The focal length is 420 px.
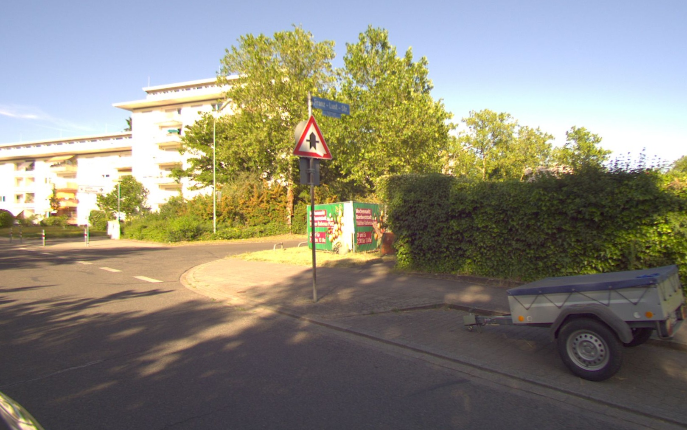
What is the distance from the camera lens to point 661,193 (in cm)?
649

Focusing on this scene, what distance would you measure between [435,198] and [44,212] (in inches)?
2915

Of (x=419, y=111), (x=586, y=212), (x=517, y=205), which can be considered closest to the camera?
(x=586, y=212)

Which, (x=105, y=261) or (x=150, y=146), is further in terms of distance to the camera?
(x=150, y=146)

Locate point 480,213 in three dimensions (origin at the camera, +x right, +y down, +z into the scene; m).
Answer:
(2.87, -0.02, 8.73)

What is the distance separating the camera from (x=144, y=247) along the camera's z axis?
16601mm

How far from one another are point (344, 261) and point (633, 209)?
5.77 metres

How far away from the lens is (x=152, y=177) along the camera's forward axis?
62246 mm

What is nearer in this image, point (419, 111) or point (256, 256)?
point (256, 256)

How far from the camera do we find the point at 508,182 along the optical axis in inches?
328

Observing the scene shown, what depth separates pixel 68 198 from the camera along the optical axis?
69491 mm

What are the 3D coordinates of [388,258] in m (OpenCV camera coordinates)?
(1.05, 1.00, 9.89)

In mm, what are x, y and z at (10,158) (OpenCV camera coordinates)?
(-58582, -9725, 76937)

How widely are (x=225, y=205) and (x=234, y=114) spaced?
6220mm

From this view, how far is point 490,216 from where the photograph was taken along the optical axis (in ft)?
28.2

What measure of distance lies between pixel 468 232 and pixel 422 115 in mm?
12282

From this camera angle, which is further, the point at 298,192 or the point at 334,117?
the point at 298,192

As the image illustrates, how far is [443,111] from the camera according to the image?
21909 mm

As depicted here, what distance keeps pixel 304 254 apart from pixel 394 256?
2831 millimetres

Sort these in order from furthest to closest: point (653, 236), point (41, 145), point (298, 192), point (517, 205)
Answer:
point (41, 145), point (298, 192), point (517, 205), point (653, 236)

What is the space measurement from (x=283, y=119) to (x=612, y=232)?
2769 cm

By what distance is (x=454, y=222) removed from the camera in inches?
367

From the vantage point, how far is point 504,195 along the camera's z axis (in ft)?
27.8
